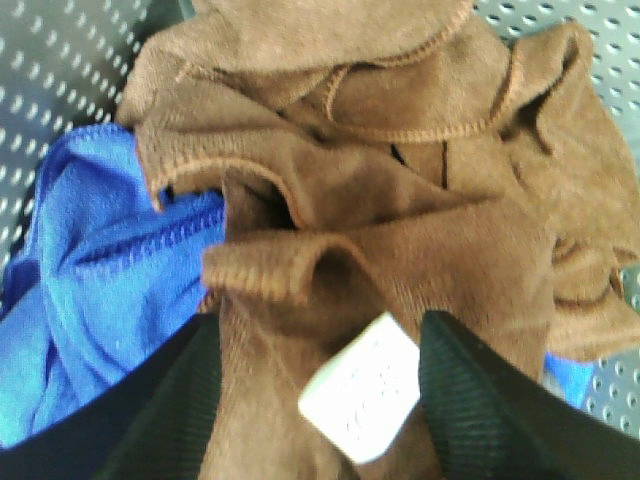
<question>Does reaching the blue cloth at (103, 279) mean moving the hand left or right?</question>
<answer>Left.</answer>
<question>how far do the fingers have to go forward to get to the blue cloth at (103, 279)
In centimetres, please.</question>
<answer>Approx. 3.6 centimetres.</answer>
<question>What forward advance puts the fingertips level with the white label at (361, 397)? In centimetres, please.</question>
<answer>Approx. 1.3 centimetres.</answer>
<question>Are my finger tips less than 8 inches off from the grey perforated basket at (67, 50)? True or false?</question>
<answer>True.</answer>
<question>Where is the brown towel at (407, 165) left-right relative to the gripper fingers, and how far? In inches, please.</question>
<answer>Right by 1.5 inches.</answer>
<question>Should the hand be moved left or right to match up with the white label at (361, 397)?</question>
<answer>Right.</answer>
